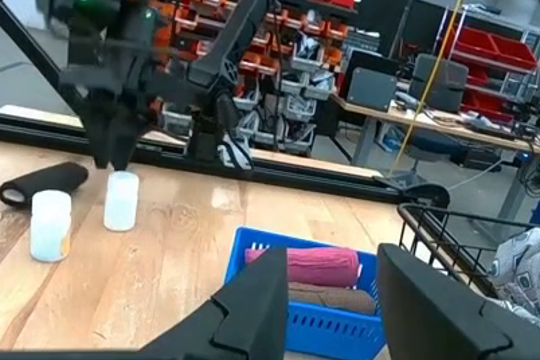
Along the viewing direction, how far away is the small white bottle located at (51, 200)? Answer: 40.2 centimetres.
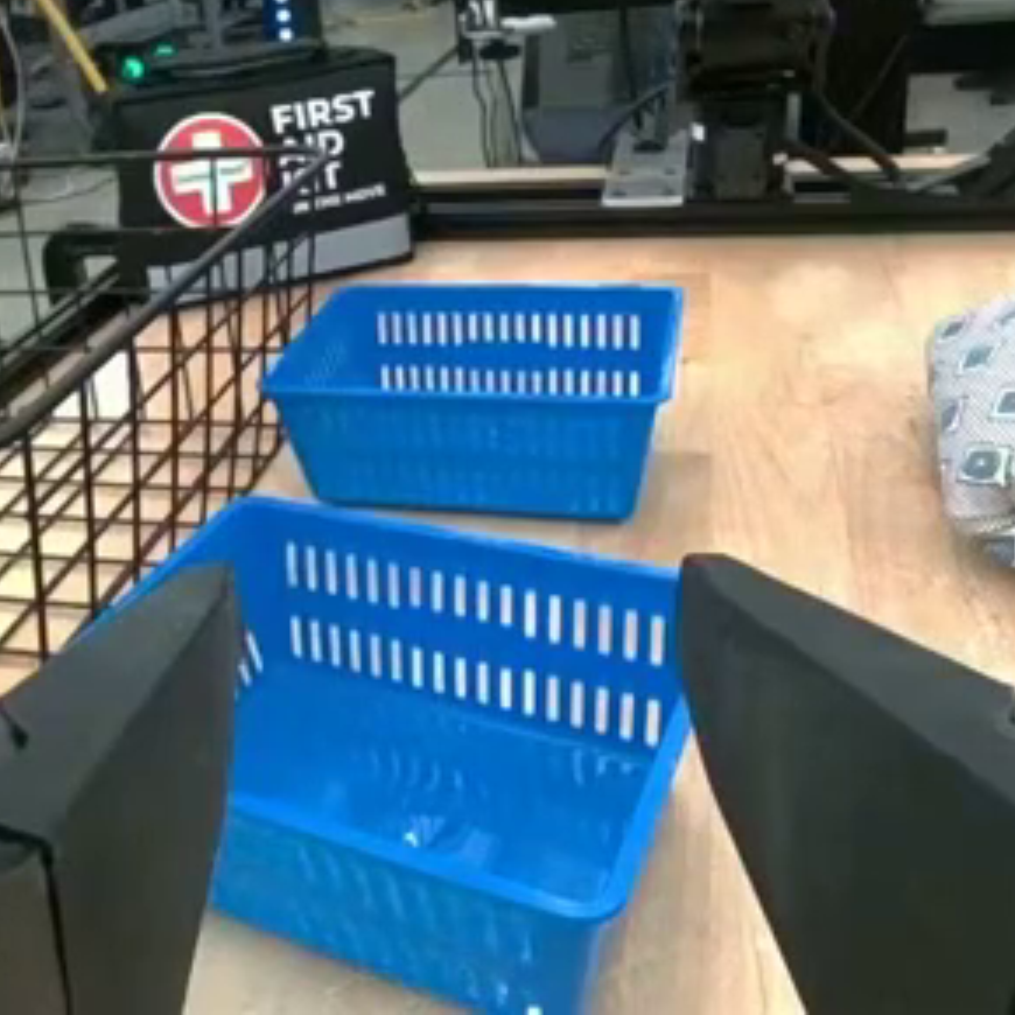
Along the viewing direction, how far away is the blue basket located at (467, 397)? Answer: 39.8 centimetres.
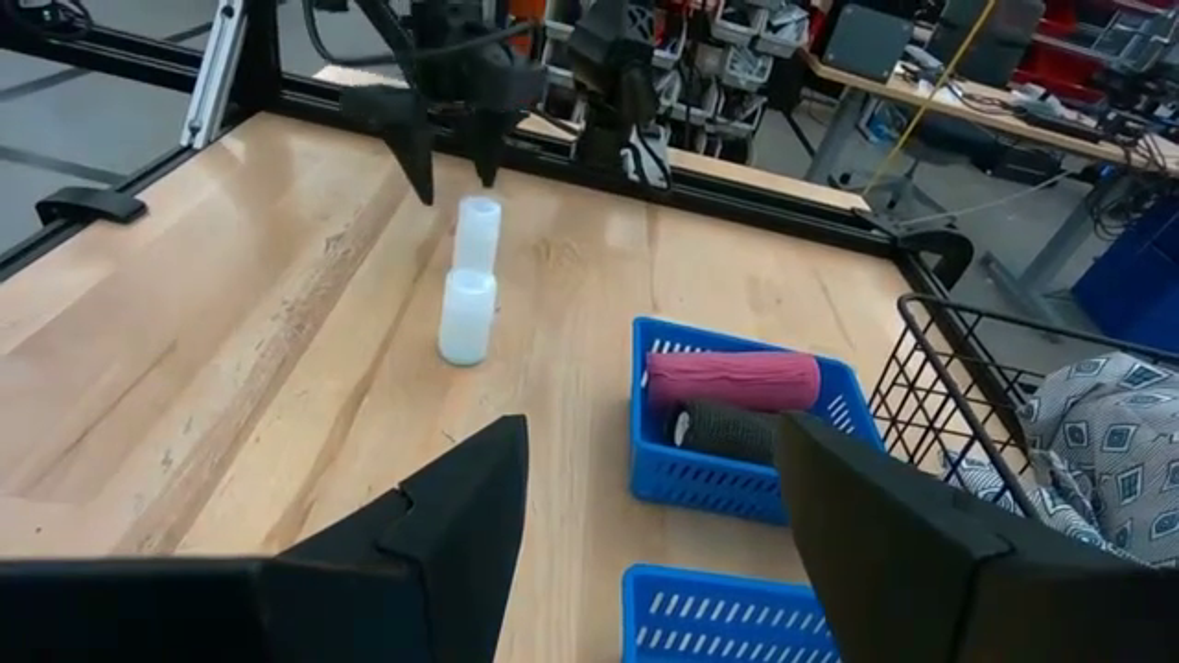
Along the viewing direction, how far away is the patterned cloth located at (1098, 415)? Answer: 34.5 centimetres.
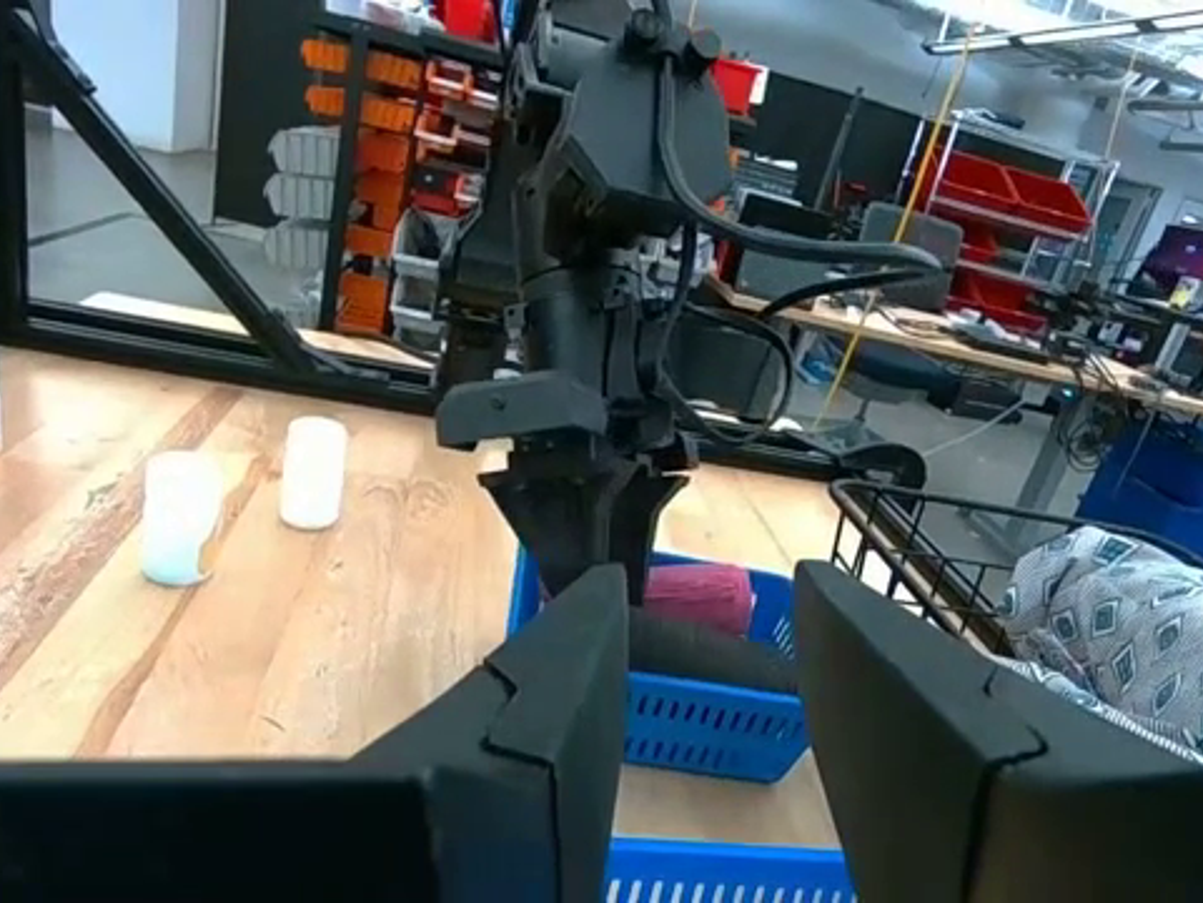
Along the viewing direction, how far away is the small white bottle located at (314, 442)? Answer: 47.6 centimetres.
